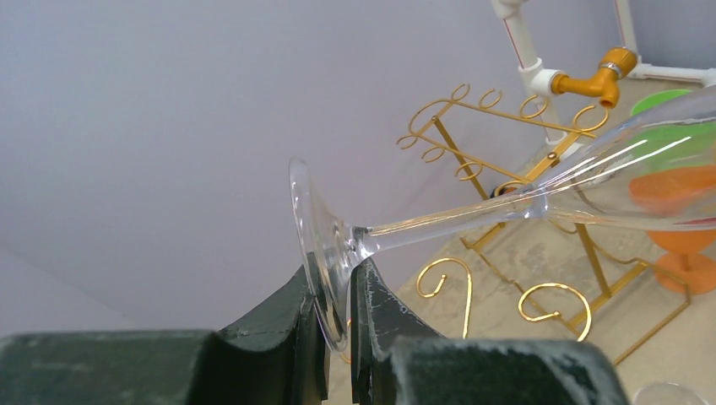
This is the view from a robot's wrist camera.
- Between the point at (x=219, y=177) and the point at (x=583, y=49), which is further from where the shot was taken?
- the point at (x=583, y=49)
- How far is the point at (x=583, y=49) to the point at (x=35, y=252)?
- roughly 1113 mm
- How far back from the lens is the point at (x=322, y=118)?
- roughly 631 mm
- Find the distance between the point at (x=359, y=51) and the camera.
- roughly 620 mm
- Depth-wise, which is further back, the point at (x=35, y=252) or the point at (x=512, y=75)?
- the point at (x=512, y=75)
